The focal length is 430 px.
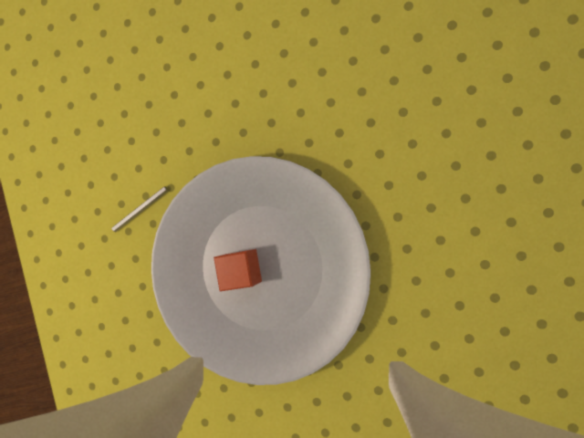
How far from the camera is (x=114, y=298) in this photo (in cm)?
46.1

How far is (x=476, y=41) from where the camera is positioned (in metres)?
0.375

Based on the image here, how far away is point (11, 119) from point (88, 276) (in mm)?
200

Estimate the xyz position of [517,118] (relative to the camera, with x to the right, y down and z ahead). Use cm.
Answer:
(19.4, -8.7, 36.9)

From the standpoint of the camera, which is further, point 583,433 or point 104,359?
point 104,359

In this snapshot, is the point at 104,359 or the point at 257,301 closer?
the point at 257,301

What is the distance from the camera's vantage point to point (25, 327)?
1216 millimetres

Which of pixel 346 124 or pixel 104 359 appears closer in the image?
pixel 346 124

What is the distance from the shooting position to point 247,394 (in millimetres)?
428

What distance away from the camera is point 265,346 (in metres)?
0.414

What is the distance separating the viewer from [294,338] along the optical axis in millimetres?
407

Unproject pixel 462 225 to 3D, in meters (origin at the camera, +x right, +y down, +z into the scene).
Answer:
(0.151, 0.006, 0.380)

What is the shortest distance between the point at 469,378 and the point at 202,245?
277mm

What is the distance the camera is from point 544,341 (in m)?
0.367

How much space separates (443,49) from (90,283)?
1.393ft

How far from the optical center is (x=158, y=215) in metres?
0.447

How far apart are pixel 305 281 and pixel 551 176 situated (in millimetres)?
233
